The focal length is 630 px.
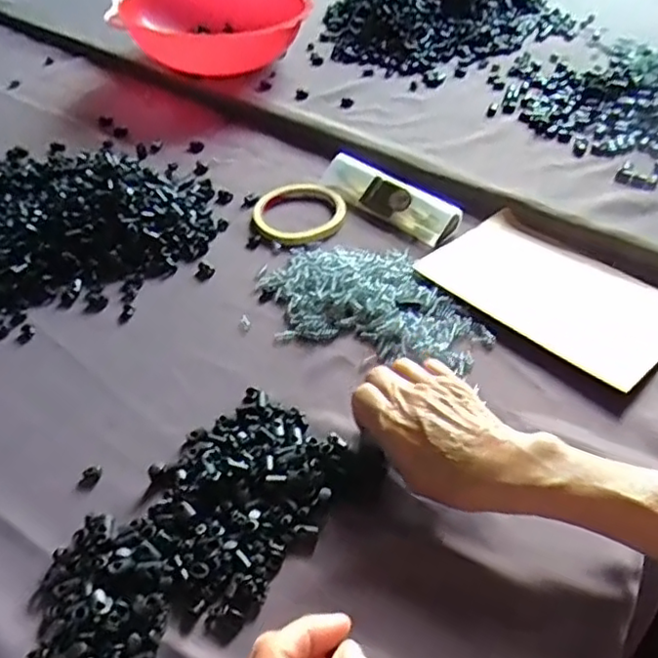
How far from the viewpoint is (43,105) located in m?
0.820

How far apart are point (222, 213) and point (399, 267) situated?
196 mm

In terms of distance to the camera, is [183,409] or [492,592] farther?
[183,409]

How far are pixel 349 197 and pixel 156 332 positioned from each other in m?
0.259

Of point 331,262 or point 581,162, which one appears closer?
point 331,262

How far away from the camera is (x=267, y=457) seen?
412 mm

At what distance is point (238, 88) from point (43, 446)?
1.884ft

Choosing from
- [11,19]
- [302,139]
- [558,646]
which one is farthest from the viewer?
[11,19]

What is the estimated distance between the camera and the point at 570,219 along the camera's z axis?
2.067ft

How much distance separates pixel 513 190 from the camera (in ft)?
2.197

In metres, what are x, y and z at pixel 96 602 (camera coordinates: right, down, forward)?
(-0.127, 0.150, 0.340)

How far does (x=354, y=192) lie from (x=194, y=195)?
16.7cm

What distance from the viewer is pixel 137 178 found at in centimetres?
63.0

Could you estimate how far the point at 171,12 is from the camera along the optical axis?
3.148 ft

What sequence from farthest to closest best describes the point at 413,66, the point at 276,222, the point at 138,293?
the point at 413,66 > the point at 276,222 > the point at 138,293

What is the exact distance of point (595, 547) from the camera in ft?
1.228

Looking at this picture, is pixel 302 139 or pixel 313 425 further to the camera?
pixel 302 139

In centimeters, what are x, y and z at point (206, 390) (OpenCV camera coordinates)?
(-9.3, 4.6, 47.8)

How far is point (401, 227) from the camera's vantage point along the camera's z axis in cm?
64.4

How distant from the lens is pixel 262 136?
0.784 metres

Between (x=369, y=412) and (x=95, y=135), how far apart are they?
0.566m

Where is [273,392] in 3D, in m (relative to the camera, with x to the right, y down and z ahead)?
(-0.041, 0.048, 0.474)

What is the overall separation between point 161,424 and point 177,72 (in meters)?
0.579
